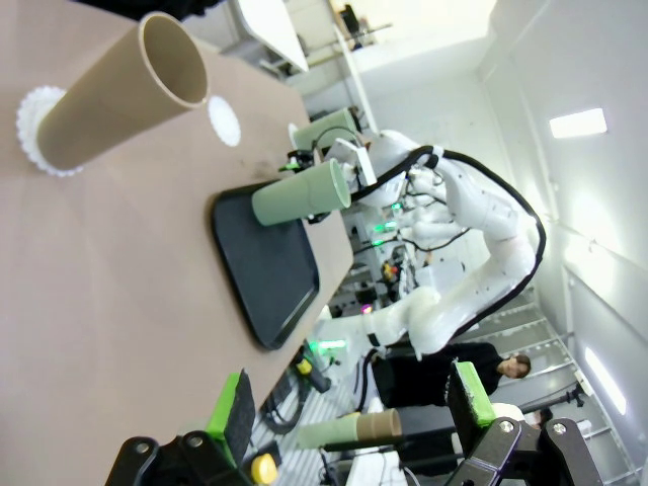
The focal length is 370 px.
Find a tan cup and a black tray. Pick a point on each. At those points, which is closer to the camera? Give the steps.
Tan cup: at (149, 80), depth ≈ 21.0 cm
Black tray: at (268, 260), depth ≈ 65.0 cm
Compare the depths: 21.0 < 65.0
Closer: tan cup
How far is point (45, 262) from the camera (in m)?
0.250
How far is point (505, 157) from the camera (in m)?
4.405
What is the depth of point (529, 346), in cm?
442.3
